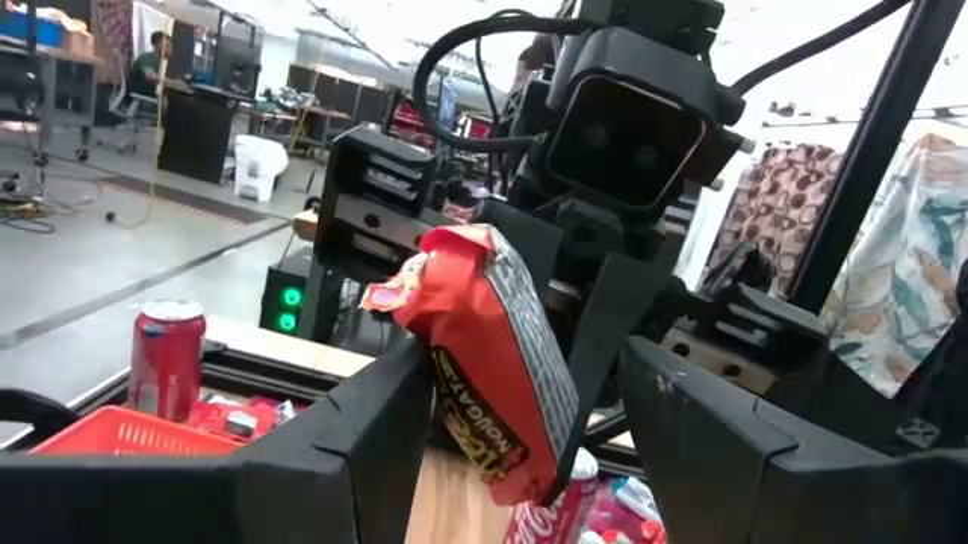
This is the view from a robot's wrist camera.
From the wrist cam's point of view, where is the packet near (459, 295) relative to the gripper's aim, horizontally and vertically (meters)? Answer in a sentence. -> Lining up the fingers on the packet near (459, 295) means moving them 0.015 meters to the left and 0.021 meters up.
